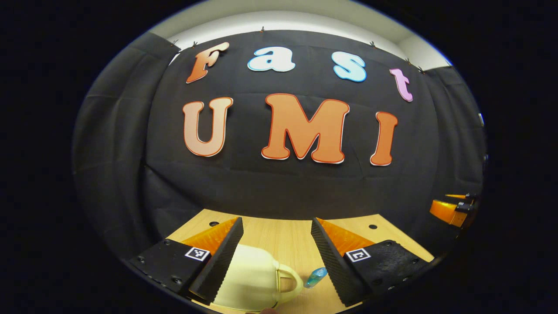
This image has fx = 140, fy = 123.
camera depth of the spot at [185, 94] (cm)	39.8
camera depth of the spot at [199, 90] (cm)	39.3
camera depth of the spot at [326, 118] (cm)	39.3
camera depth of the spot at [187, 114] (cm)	41.5
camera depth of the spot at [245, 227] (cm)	44.4
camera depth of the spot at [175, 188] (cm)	49.5
